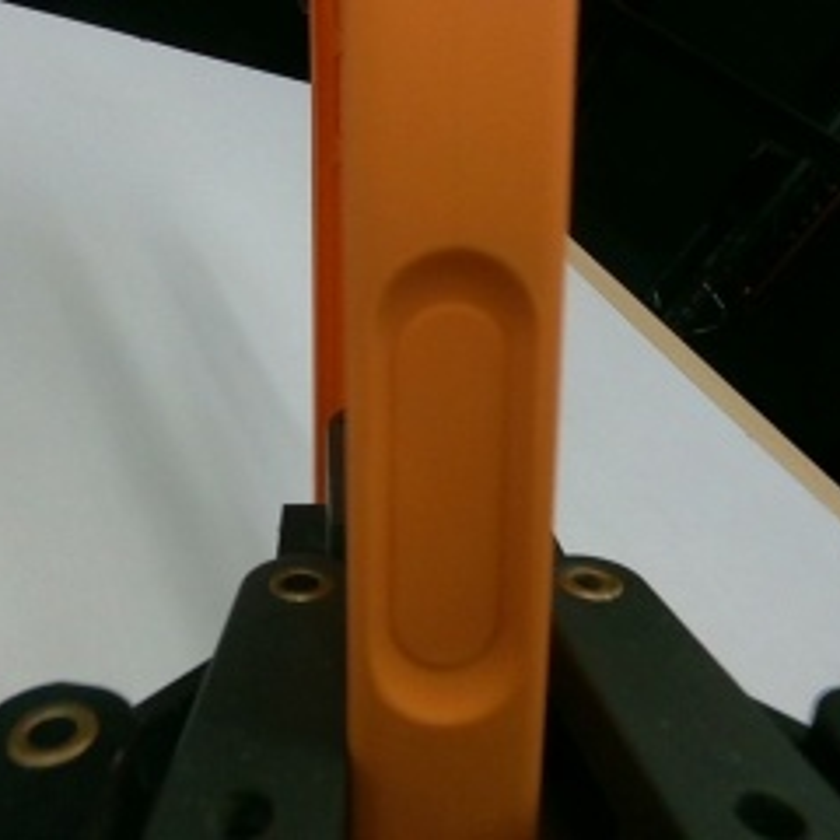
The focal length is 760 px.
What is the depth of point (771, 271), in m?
1.851
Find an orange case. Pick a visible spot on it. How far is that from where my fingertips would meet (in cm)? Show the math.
Where the fingertips would meet: at (398, 463), depth ≈ 11.2 cm
Orange case: at (449, 134), depth ≈ 4.3 cm
Forward = object depth - fingertip depth = 4.3 - 11.2 = -6.9 cm
Right of the fingertips ≈ -0.3 cm
Down from the fingertips ≈ -2.2 cm
Straight-line distance = √(forward² + right² + down²) = √((-6.9)² + (-0.3)² + (-2.2)²) = 7.2 cm
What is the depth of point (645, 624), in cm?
6.6
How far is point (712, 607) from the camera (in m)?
0.295
